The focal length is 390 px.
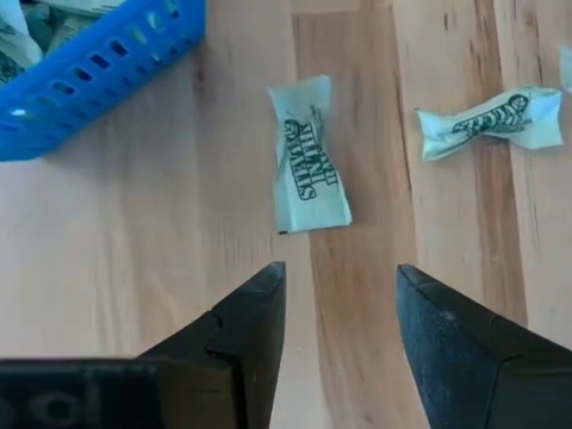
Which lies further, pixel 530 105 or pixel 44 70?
pixel 530 105

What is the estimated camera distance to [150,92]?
0.17 meters

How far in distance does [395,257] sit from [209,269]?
76 millimetres

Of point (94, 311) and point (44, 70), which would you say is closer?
point (44, 70)

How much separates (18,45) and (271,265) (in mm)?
113

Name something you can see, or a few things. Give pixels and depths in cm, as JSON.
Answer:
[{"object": "single packet", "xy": [309, 155], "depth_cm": 15.3}]

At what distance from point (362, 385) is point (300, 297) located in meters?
0.04

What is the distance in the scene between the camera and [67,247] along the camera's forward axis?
0.16 metres

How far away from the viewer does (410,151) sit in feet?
0.52

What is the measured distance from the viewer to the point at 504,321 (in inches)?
2.78

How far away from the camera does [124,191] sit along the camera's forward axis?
16.3 centimetres

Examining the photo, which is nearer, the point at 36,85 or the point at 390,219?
the point at 36,85

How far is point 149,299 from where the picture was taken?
6.29 inches

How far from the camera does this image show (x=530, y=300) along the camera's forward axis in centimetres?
15.4

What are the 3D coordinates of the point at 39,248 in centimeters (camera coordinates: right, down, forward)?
(-10.0, 1.4, 16.3)

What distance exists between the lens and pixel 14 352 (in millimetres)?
160

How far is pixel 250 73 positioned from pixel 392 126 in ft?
0.21

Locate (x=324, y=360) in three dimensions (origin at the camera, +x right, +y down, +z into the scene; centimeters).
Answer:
(1.6, 5.9, 15.6)
